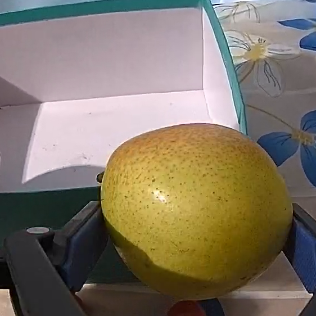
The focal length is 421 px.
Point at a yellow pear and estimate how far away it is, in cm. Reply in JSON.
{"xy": [196, 210], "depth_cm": 10.6}
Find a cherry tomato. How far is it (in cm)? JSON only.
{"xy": [186, 314], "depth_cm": 23.4}
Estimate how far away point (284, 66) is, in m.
0.442
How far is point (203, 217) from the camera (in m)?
0.105
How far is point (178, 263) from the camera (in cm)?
10.7
